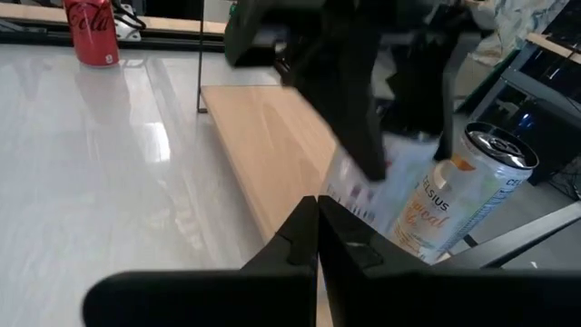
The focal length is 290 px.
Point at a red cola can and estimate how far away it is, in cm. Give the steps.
Location: (92, 37)
Edge pixels: (72, 35), (114, 27)
Size in the image = sqrt((114 - 72)**2 + (35 - 27)**2) = 43 px
True size ~ 6.7 cm
Distance = focal length * true size / size in the image = 290 * 6.7 / 43 = 45.2 cm
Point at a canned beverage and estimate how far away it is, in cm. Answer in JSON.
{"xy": [470, 182], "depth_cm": 22.3}
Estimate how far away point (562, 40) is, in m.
2.153
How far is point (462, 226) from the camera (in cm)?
24.8
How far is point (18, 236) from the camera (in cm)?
28.2
